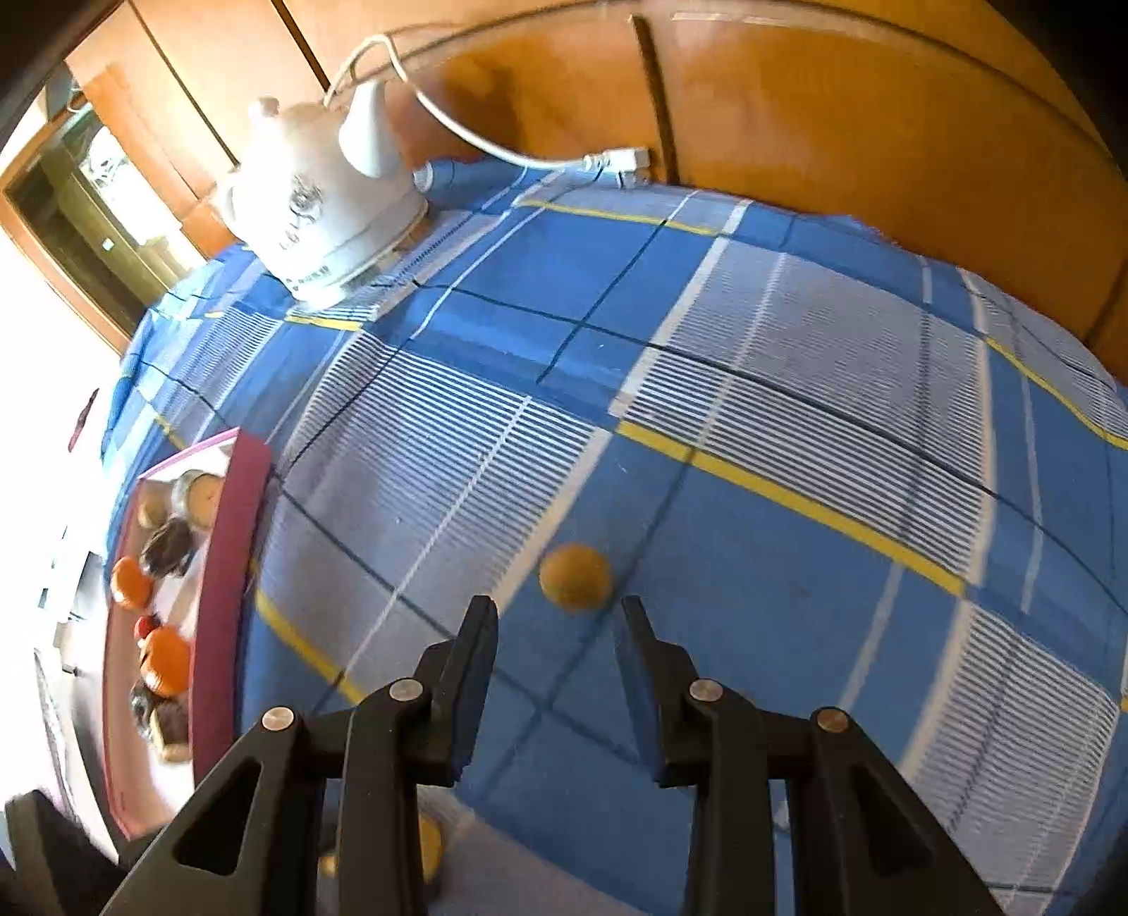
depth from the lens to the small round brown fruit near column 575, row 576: 139 millimeters
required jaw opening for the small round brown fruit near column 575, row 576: 25 millimeters
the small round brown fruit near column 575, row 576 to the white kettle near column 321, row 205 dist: 305 millimeters
